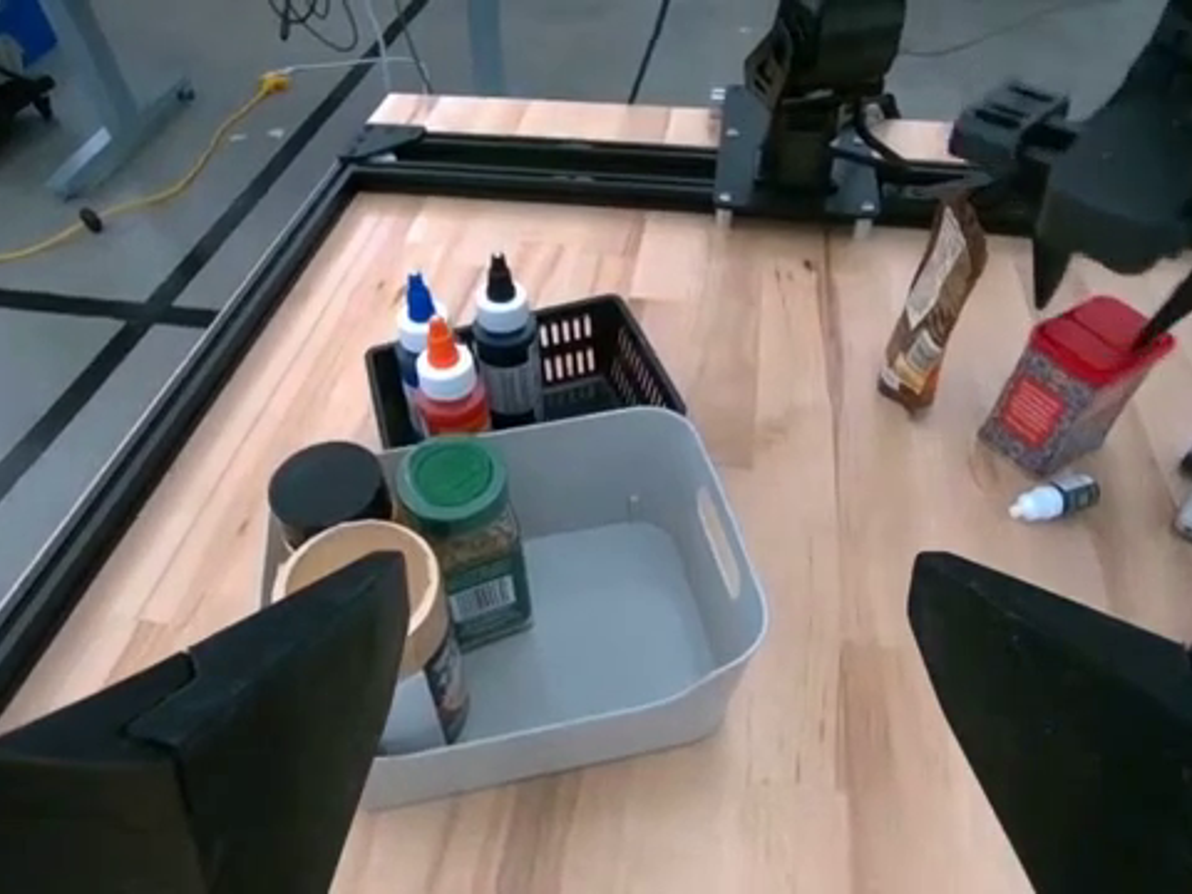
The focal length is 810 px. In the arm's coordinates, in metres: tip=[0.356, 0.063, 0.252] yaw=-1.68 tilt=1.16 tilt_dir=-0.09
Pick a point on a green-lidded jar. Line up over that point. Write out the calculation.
Green-lidded jar: at (450, 470)
Going straight down, the gripper lands: below the picture
Offset right in the picture ≈ -0.072 m
Offset up in the picture ≈ 0.161 m
Picture right, in the arm's axes = (cos(yaw), sin(yaw)) = (cos(-1.68), sin(-1.68)) = (-0.109, -0.994)
Picture up, in the arm's axes = (-sin(yaw), cos(yaw)) = (0.994, -0.109)
Move = offset right × picture right + offset up × picture up = -0.072 × (-0.109, -0.994) + 0.161 × (0.994, -0.109) = (0.168, 0.054) m
Goal = tip + move = (0.356, 0.063) + (0.168, 0.054) = (0.524, 0.117) m
Distance to move = √(0.168² + 0.054²) = 0.176 m
Lined up to begin with (within 0.02 m)? 0.176 ≥ 0.02, so no
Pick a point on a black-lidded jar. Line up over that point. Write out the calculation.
Black-lidded jar: at (329, 492)
Going straight down, the gripper lands: below the picture
Offset right in the picture ≈ -0.115 m
Offset up in the picture ≈ 0.143 m
Picture right, in the arm's axes = (cos(yaw), sin(yaw)) = (cos(-1.68), sin(-1.68)) = (-0.109, -0.994)
Picture up, in the arm's axes = (-sin(yaw), cos(yaw)) = (0.994, -0.109)
Move = offset right × picture right + offset up × picture up = -0.115 × (-0.109, -0.994) + 0.143 × (0.994, -0.109) = (0.155, 0.099) m
Goal = tip + move = (0.356, 0.063) + (0.155, 0.099) = (0.511, 0.162) m
Distance to move = √(0.155² + 0.099²) = 0.184 m
Lined up to begin with (within 0.02 m)? 0.184 ≥ 0.02, so no
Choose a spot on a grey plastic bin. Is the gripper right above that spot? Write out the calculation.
Grey plastic bin: at (599, 686)
Going straight down, the gripper lands: below the picture
Offset right in the picture ≈ -0.015 m
Offset up in the picture ≈ 0.129 m
Picture right, in the arm's axes = (cos(yaw), sin(yaw)) = (cos(-1.68), sin(-1.68)) = (-0.109, -0.994)
Picture up, in the arm's axes = (-sin(yaw), cos(yaw)) = (0.994, -0.109)
Move = offset right × picture right + offset up × picture up = -0.015 × (-0.109, -0.994) + 0.129 × (0.994, -0.109) = (0.130, 0.001) m
Goal = tip + move = (0.356, 0.063) + (0.130, 0.001) = (0.486, 0.064) m
Distance to move = √(0.130² + 0.001²) = 0.130 m
Lined up (within 0.02 m)? 0.130 ≥ 0.02, so no
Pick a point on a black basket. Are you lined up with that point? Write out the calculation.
Black basket: at (604, 373)
Going straight down, the gripper lands: below the picture
Offset right in the picture ≈ -0.012 m
Offset up in the picture ≈ 0.336 m
Picture right, in the arm's axes = (cos(yaw), sin(yaw)) = (cos(-1.68), sin(-1.68)) = (-0.109, -0.994)
Picture up, in the arm's axes = (-sin(yaw), cos(yaw)) = (0.994, -0.109)
Move = offset right × picture right + offset up × picture up = -0.012 × (-0.109, -0.994) + 0.336 × (0.994, -0.109) = (0.335, -0.025) m
Goal = tip + move = (0.356, 0.063) + (0.335, -0.025) = (0.691, 0.038) m
Distance to move = √(0.335² + (-0.025)²) = 0.336 m
Lined up (within 0.02 m)? 0.336 ≥ 0.02, so no
